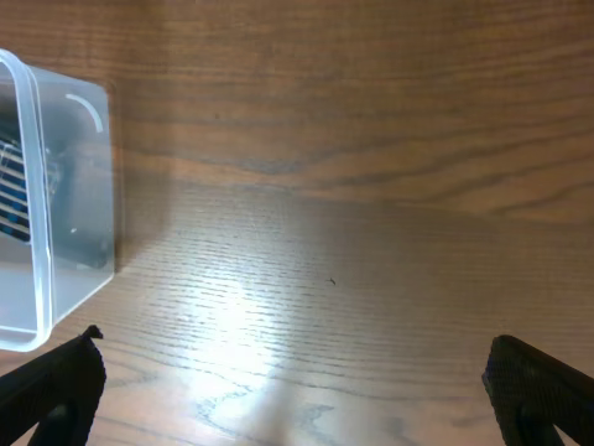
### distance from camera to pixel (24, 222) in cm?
Depth: 32.4 centimetres.

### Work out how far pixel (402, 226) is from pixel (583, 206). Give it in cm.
approx 12.3 centimetres

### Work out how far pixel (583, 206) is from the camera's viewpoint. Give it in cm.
28.0 centimetres.

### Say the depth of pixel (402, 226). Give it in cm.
Around 30.1 centimetres.

